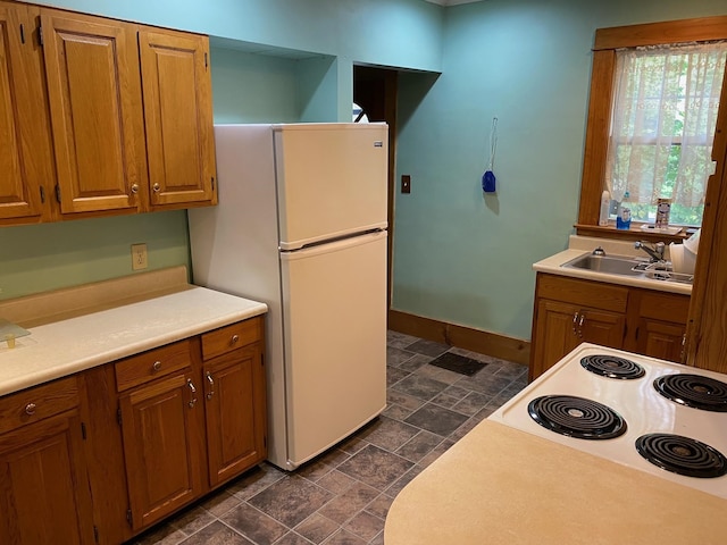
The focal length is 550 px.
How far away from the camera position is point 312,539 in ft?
7.27

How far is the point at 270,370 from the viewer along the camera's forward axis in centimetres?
259

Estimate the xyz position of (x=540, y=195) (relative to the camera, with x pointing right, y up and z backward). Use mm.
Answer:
(1184, 514, -3660)

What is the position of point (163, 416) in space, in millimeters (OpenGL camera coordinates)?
(-791, -567, -2154)

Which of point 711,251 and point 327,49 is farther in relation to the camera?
point 327,49

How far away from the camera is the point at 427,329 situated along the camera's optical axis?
4.41 meters

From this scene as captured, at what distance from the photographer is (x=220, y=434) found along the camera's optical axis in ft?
7.91

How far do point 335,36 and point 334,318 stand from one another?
158 centimetres

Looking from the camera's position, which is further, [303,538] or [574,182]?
[574,182]

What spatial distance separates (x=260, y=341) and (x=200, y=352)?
337mm

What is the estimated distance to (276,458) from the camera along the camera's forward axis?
8.77 feet

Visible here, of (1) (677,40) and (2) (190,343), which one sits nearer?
(2) (190,343)

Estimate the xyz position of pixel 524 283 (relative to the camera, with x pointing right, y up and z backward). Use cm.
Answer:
(113, -8, -386)

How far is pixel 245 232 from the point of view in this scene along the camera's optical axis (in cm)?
252

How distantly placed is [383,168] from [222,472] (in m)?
1.64

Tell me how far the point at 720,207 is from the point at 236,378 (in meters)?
1.92

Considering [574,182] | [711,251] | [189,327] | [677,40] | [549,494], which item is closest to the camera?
[549,494]

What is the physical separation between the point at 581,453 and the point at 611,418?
0.19 m

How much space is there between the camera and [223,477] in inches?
96.7

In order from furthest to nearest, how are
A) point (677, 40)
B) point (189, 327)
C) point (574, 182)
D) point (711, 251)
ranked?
point (574, 182) > point (677, 40) > point (189, 327) > point (711, 251)

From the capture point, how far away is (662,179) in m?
3.18

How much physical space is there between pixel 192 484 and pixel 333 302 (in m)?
1.00

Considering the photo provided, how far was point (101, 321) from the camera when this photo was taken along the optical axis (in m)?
2.24
